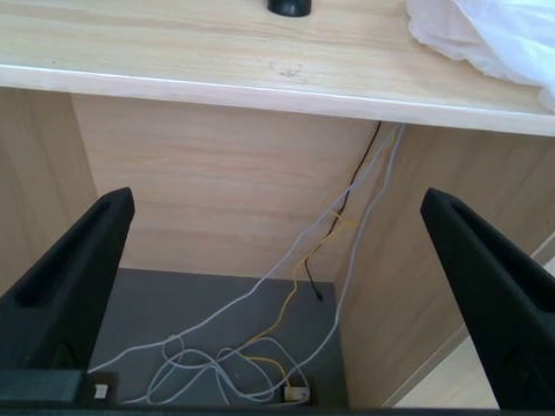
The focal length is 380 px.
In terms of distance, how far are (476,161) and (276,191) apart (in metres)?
0.52

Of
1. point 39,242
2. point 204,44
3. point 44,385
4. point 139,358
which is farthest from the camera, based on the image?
point 139,358

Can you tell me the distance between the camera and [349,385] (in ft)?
3.58

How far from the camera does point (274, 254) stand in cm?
121.8

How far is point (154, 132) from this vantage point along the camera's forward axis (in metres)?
0.88

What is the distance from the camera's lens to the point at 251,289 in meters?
1.26

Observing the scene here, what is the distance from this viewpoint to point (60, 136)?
30.44 inches

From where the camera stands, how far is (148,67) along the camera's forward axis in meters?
0.28

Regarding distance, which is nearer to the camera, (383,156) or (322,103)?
(322,103)

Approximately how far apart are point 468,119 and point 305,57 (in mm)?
142

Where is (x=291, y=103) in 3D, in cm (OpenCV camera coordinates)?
(1.0, -7.7, 28.5)

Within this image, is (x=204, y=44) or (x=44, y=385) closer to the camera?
(x=44, y=385)

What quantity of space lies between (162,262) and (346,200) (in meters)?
0.62

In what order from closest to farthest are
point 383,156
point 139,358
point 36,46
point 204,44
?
1. point 36,46
2. point 204,44
3. point 383,156
4. point 139,358

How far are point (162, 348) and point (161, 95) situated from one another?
3.295ft

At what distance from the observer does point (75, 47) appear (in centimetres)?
29.0

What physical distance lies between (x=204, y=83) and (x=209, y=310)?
3.377 ft

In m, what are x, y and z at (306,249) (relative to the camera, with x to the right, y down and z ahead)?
(0.090, 0.131, 1.202)

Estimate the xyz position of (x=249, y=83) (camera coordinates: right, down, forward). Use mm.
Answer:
(-21, -90, 280)

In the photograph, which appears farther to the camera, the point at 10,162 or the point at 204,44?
the point at 10,162

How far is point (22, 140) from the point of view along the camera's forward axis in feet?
2.07

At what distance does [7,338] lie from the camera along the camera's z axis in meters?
0.07

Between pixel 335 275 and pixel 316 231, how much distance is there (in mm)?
229
